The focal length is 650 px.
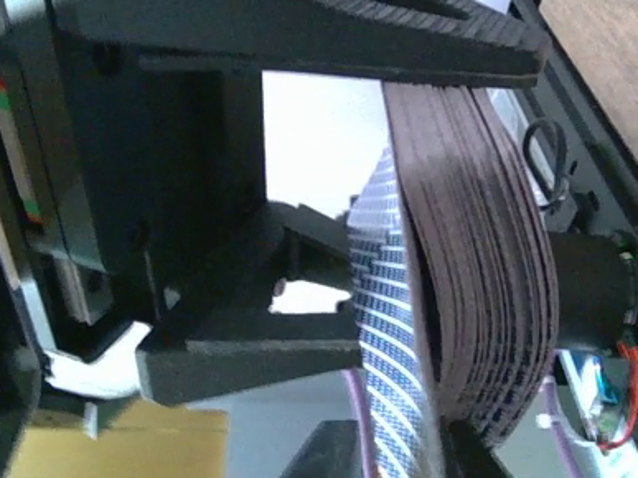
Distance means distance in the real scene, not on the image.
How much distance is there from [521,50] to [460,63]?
10mm

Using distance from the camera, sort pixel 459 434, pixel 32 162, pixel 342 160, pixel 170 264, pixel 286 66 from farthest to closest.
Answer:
pixel 342 160, pixel 170 264, pixel 32 162, pixel 286 66, pixel 459 434

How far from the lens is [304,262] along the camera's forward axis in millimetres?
177

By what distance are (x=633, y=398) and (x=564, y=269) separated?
0.07 metres

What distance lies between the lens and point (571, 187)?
0.39 metres

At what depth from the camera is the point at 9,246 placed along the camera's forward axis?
0.14 meters

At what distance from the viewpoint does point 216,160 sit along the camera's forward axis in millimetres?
160

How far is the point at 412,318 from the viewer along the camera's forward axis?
91mm

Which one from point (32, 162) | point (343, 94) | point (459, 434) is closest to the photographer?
point (459, 434)

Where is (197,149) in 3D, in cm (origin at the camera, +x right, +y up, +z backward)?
(-2.8, 2.1, -15.1)

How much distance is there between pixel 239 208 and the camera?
17.8cm

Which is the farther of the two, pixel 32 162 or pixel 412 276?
pixel 32 162

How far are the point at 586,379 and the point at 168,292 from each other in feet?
0.94

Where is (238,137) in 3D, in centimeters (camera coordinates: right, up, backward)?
(-2.0, 2.6, -16.5)

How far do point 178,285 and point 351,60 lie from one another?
82 mm

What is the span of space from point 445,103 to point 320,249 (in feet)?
0.27

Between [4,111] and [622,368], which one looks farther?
[622,368]

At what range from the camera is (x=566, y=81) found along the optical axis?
16.84 inches

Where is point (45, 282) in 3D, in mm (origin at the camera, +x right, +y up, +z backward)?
(-60, -10, -149)

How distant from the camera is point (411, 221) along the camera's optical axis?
0.09 meters

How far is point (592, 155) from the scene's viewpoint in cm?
37.1

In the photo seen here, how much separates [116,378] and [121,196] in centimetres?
28.0

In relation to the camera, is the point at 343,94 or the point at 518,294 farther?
the point at 343,94
